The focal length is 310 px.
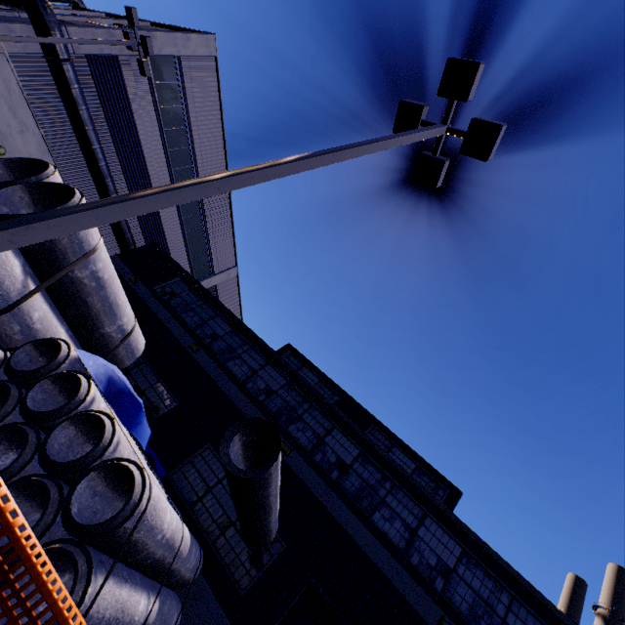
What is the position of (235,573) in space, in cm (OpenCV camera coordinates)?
(-206, 702, 840)

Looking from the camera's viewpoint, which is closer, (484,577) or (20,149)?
(484,577)

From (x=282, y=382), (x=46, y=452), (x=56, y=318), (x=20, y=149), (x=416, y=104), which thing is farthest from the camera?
(x=20, y=149)

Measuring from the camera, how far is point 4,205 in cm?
765

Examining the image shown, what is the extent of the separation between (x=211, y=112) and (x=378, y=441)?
21.9 meters

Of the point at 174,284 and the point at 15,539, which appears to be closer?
the point at 15,539

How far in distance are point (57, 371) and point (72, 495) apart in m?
2.57

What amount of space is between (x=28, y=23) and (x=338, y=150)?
17.4 meters

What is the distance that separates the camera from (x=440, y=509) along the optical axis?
9.73 meters

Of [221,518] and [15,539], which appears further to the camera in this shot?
[221,518]

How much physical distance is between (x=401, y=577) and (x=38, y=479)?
8.96 meters

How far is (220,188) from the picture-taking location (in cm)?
376

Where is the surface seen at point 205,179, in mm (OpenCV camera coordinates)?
(-1251, -1560, 3656)

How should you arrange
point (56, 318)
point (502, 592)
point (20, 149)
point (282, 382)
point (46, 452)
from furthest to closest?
point (20, 149) > point (282, 382) > point (502, 592) > point (56, 318) > point (46, 452)

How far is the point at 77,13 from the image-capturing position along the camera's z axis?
24.4 m

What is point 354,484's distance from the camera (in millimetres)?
10258

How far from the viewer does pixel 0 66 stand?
43.2 feet

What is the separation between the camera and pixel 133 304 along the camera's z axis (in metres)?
15.2

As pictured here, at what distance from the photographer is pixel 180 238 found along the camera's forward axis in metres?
23.4

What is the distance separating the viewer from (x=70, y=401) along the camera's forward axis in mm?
5305

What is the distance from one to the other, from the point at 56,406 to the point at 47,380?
694 millimetres

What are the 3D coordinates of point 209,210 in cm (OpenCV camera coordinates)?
(-788, -780, 2389)

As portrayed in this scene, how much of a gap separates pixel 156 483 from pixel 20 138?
1763cm
